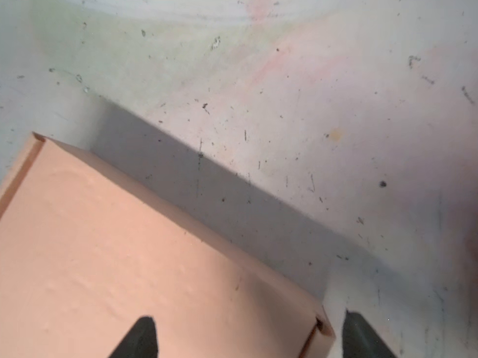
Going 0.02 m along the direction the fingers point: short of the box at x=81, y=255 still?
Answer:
yes
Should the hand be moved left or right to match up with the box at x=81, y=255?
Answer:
left
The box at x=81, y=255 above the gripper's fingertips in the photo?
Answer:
yes
